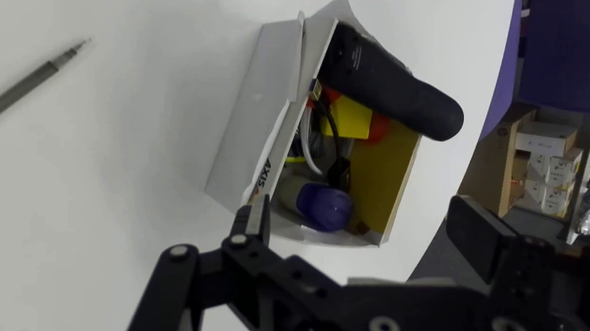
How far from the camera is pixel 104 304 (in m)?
0.288

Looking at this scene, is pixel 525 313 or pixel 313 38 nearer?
pixel 525 313

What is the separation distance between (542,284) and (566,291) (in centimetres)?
3.6

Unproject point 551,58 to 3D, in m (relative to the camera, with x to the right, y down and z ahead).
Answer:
(0.935, -0.394, 1.205)

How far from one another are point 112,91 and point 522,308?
27.7 centimetres

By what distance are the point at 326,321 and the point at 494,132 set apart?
2180 mm

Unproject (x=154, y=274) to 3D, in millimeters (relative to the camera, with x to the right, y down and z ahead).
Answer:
(-41, 32, 96)

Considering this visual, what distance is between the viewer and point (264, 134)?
258 mm

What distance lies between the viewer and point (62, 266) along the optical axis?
0.260 m

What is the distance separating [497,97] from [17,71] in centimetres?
128.8

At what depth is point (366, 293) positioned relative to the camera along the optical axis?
0.083 m

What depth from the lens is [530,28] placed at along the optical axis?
1.230 metres

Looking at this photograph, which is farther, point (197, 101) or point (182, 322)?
point (197, 101)

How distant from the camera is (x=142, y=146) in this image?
0.904 feet

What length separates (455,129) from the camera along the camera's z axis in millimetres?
346

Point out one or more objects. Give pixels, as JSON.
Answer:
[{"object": "curvy white cord", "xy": [306, 138]}]

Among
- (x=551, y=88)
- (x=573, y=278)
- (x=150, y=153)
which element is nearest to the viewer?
(x=573, y=278)

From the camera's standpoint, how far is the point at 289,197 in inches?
14.11
